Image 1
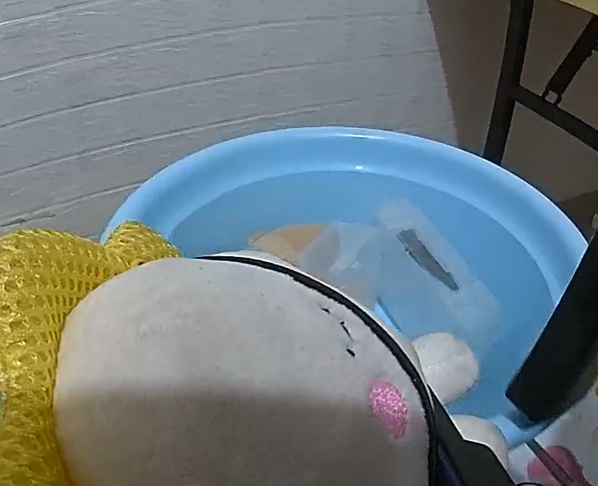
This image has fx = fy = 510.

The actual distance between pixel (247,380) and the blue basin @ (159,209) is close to 22.0 centimetres.
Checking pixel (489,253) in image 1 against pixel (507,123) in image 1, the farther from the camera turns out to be pixel (507,123) in image 1.
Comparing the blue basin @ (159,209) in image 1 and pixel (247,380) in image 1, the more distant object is the blue basin @ (159,209) in image 1.
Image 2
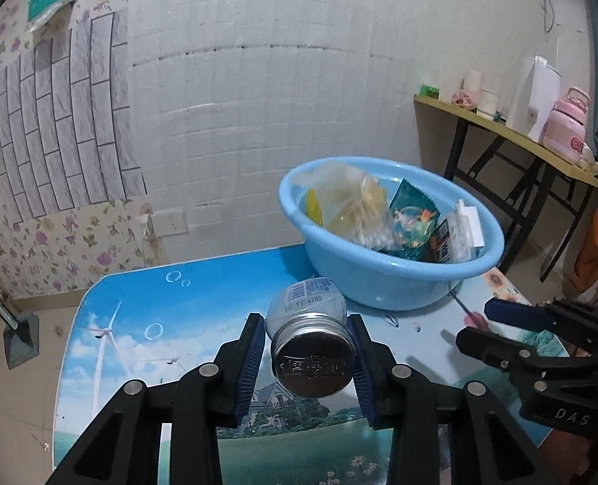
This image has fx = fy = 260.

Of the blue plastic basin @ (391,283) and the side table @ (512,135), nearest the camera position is the blue plastic basin.
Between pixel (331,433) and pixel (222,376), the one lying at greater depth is pixel (331,433).
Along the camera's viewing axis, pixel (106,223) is 70.1 centimetres out.
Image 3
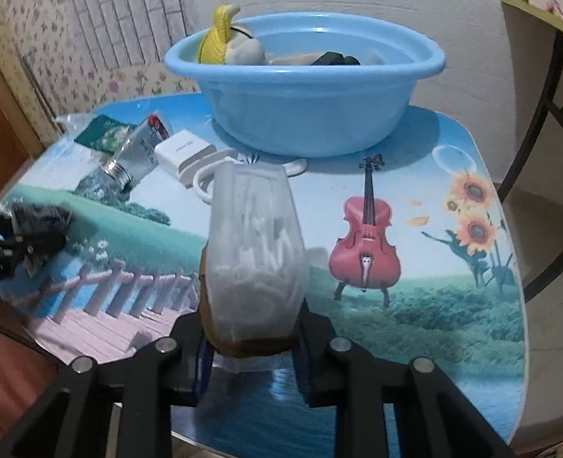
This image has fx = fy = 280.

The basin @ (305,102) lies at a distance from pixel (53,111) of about 146.8 centimetres.
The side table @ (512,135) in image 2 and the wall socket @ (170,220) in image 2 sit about 100.5 centimetres from each other.
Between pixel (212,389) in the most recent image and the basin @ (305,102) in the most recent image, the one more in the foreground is pixel (212,389) in the most recent image.
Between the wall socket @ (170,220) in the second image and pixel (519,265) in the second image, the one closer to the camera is the wall socket @ (170,220) in the second image.
